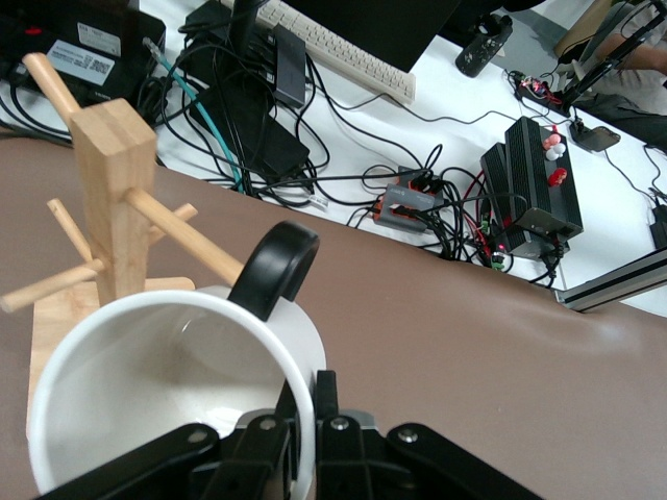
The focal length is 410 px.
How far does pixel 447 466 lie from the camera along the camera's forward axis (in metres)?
0.098

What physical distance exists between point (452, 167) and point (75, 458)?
2.691 feet

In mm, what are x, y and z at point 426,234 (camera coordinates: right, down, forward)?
(160, -35, 720)

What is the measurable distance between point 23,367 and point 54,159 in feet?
0.842

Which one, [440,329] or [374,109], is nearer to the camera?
[440,329]

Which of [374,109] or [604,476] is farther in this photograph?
[374,109]

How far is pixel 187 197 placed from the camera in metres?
0.551

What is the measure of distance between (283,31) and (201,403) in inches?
28.28

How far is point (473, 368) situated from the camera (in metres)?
0.622

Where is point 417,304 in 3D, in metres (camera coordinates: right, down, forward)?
(0.126, 0.079, 0.634)

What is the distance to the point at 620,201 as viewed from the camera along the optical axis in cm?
108.6

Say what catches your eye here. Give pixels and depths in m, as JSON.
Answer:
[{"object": "cup", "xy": [166, 386], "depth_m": 0.194}]

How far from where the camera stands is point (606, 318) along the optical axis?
31.85 inches

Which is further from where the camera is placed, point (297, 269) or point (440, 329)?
point (440, 329)

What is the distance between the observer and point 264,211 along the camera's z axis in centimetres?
59.4

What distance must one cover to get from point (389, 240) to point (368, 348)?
0.632 feet

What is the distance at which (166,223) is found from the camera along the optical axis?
0.595 feet

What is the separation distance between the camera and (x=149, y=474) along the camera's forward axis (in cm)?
9.5
